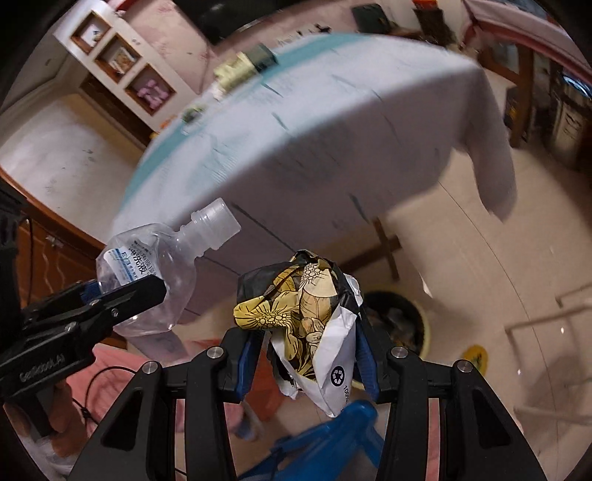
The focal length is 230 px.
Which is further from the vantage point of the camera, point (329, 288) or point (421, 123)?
point (421, 123)

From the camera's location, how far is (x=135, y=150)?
7.354 ft

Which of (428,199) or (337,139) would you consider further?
(428,199)

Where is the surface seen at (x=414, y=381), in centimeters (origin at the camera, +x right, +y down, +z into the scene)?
(3.6, 4.3, 6.0)

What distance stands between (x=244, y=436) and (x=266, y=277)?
499 millimetres

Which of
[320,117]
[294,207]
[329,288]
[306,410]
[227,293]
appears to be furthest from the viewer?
[306,410]

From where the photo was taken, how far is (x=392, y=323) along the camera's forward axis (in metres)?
0.578

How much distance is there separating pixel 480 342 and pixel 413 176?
0.637 meters

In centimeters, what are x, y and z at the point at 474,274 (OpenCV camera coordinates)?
(57.7, 7.5, 61.5)

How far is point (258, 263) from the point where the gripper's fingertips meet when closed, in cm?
17.4

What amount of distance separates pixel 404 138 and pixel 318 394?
0.218 m

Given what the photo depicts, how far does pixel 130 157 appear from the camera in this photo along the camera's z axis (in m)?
2.140

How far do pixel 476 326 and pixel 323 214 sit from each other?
0.667m

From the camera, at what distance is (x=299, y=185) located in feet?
0.670

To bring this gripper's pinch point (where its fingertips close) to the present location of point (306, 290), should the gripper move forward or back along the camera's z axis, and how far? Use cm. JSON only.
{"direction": "back", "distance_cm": 3.6}

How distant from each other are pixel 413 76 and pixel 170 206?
0.281 meters

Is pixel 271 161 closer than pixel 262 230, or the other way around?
pixel 271 161

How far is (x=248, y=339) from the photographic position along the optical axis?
0.085m

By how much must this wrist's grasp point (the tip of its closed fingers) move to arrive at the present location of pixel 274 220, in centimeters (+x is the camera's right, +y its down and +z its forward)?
(-3.4, -7.0, 10.3)

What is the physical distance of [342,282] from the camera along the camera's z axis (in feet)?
0.323

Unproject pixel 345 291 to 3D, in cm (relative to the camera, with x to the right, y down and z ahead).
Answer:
(1.7, 1.6, 9.5)

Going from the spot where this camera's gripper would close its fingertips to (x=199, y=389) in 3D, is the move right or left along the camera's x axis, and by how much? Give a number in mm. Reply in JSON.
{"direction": "left", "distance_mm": 36}

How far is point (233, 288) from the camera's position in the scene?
0.328 m

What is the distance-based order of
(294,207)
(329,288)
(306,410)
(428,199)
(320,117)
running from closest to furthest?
(329,288) → (320,117) → (294,207) → (306,410) → (428,199)

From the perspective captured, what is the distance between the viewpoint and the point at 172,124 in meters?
0.531

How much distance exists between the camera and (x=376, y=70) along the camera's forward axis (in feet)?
0.528

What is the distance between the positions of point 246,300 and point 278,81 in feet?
1.023
